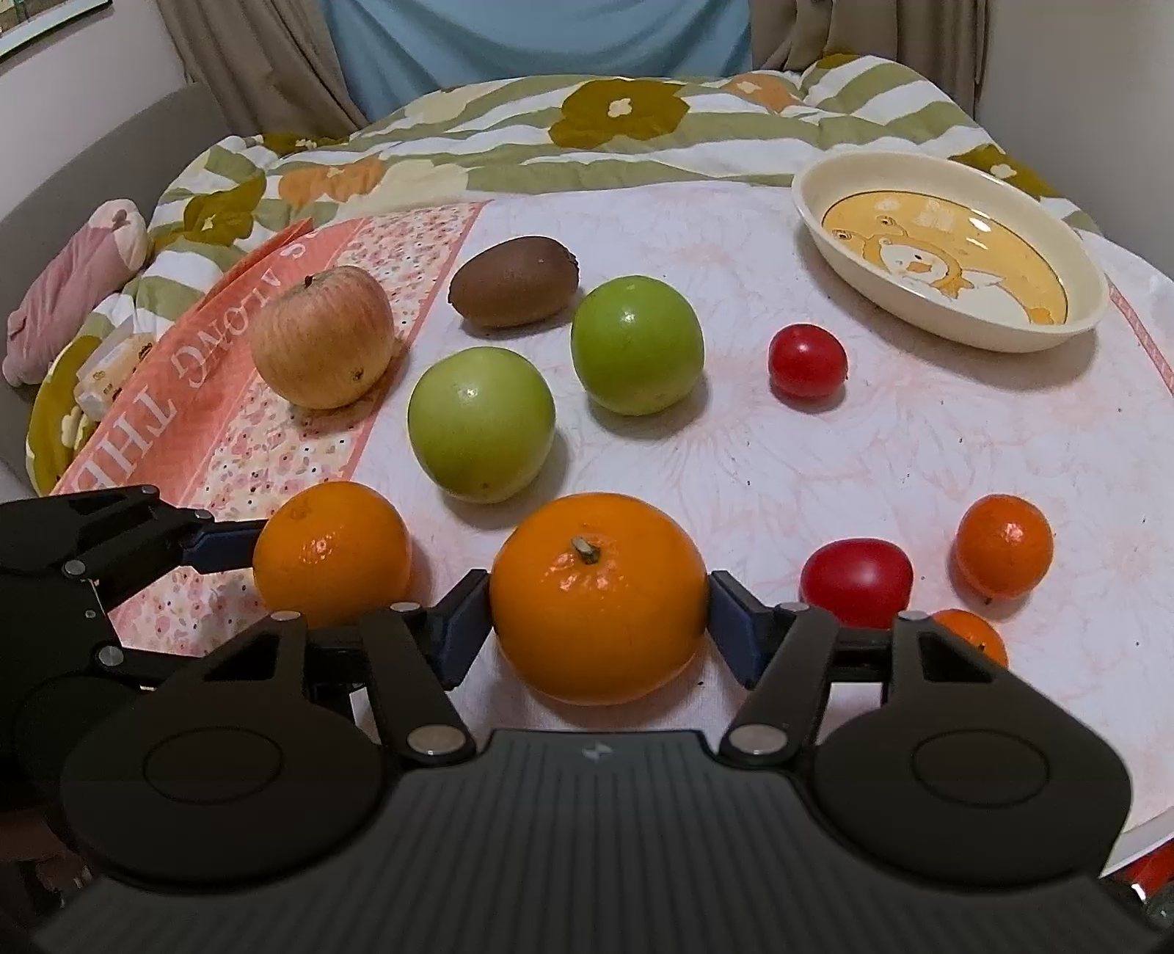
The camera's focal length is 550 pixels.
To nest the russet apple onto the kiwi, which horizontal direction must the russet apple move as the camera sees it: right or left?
right
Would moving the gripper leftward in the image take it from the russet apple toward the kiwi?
no
